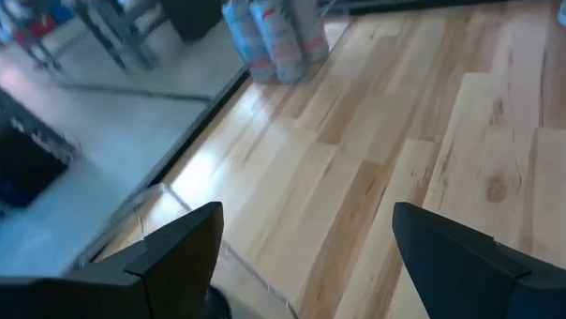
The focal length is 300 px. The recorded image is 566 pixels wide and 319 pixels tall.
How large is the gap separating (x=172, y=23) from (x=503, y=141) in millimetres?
3796

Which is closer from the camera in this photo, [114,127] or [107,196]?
[107,196]

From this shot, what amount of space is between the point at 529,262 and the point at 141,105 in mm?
3314

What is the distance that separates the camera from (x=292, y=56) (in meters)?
0.551

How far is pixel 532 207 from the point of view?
294mm

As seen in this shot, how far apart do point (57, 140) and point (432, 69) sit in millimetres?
3124

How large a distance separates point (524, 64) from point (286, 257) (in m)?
0.420

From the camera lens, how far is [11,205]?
2337 mm

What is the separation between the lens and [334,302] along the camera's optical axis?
0.302m

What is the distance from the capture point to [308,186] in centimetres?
41.2

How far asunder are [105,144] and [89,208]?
2.500ft

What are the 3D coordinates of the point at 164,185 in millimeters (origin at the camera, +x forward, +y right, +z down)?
(524, -205, 45)

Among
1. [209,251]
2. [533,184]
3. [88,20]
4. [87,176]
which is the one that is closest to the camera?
[209,251]

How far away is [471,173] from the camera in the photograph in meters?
0.341

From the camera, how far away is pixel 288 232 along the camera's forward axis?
14.80 inches

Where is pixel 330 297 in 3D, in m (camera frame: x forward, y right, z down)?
(0.307, 0.048, 0.141)

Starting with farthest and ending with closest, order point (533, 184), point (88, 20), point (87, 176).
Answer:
point (88, 20)
point (87, 176)
point (533, 184)

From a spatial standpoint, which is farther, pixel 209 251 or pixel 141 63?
pixel 141 63

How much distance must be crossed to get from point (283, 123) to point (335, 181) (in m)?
0.166

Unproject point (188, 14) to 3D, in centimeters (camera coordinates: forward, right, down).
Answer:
(341.1, -105.5, -162.2)

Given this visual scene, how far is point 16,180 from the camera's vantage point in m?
2.352

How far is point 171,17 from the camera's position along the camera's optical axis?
3418 millimetres
